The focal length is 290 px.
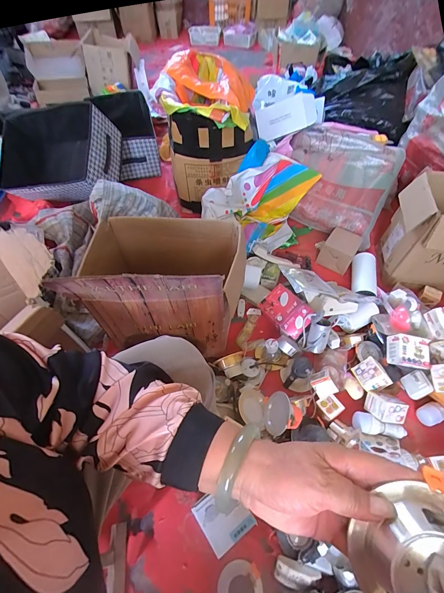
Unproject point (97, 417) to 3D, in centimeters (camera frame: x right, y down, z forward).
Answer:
(-11.7, 11.4, 27.3)

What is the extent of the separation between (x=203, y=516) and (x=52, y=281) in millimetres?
544

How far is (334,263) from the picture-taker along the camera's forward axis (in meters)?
1.066

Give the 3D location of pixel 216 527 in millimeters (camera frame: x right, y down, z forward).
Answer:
(-10, 460, 581)

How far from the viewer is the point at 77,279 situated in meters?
0.478

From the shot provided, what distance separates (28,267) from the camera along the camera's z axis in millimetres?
547

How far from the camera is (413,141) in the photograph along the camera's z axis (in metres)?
1.137

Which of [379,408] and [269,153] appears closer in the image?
[379,408]

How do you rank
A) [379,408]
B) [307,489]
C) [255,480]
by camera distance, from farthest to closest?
[379,408] > [255,480] > [307,489]

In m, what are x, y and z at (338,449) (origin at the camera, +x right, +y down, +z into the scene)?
(0.094, 0.123, 0.235)

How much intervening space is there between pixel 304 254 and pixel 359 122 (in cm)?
68.5

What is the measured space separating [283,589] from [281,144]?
1.357 meters

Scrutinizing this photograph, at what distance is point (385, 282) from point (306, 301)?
0.334 metres

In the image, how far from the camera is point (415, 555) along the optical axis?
19.2cm

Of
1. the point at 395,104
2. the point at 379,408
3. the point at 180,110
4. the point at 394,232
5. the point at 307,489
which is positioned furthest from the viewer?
the point at 395,104

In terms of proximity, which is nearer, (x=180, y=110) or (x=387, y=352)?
(x=387, y=352)

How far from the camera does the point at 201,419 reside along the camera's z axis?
0.279 metres

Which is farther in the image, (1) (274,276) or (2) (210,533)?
(1) (274,276)

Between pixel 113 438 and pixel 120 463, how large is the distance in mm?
29

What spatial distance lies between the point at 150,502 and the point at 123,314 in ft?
1.437

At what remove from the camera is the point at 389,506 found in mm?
215

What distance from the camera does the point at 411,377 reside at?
78.6 centimetres

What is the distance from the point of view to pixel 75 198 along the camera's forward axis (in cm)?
121.8
